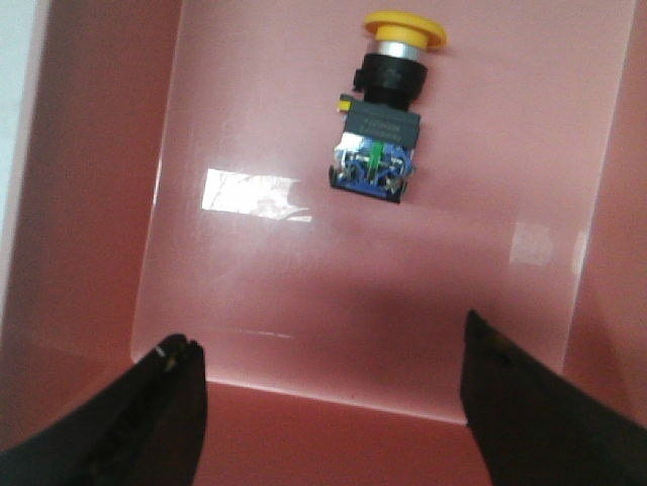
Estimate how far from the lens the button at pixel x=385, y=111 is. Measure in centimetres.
I'd say 21.8 centimetres.
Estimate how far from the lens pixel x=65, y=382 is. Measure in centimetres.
I'd say 19.5 centimetres.
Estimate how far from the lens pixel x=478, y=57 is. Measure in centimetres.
I'd say 24.5 centimetres.
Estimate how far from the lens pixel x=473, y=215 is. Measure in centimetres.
I'd say 24.9 centimetres.
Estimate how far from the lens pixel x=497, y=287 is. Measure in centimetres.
I'd say 25.1 centimetres.
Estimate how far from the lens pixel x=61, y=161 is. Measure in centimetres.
I'd say 16.8 centimetres.
